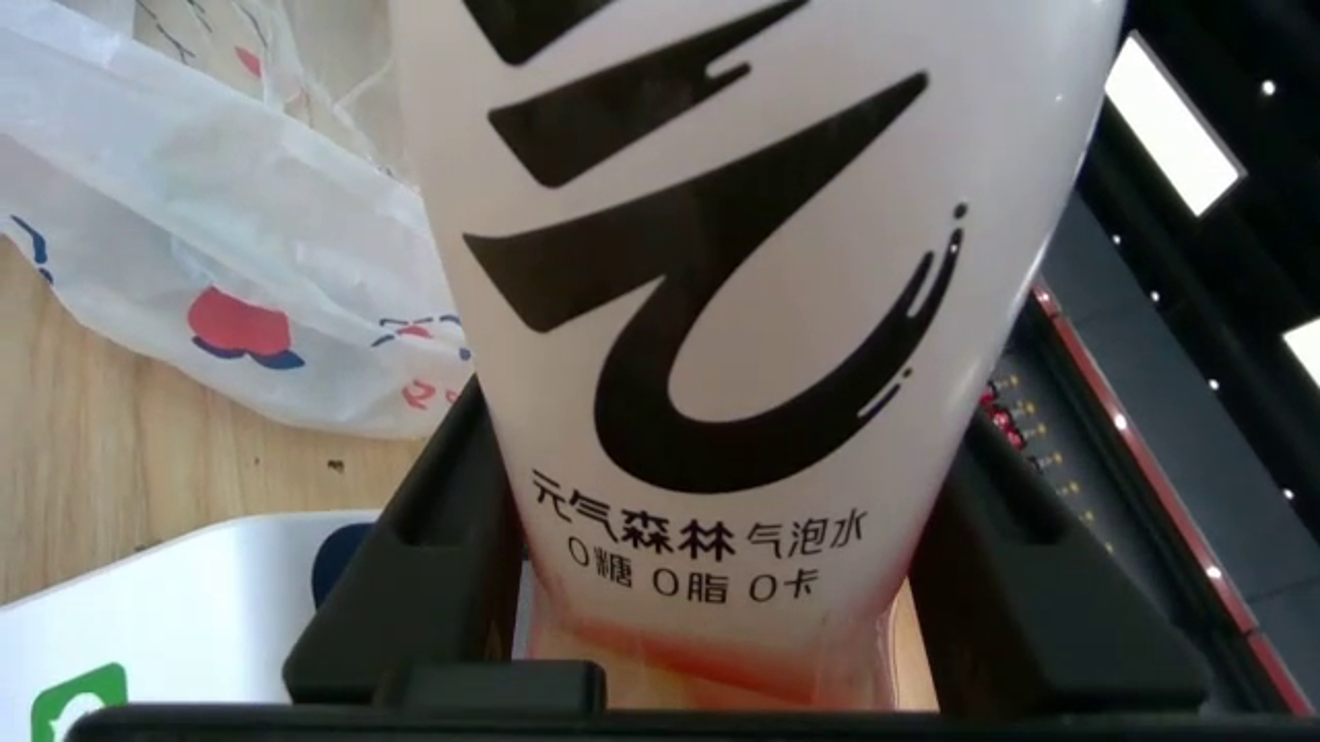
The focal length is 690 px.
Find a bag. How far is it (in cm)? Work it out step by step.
Position in the image: (227, 244)
Opposite edges: (153, 357), (275, 107)
Span in pixels = √((275 − 153)² + (357 − 107)²) = 278 px
Real span ≈ 7.0 cm
Distance from the camera = focal length × real span / span in pixels = 690 × 7.0 / 278 = 17.4 cm
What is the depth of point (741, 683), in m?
0.091
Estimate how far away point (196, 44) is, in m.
0.256
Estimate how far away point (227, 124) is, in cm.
16.5
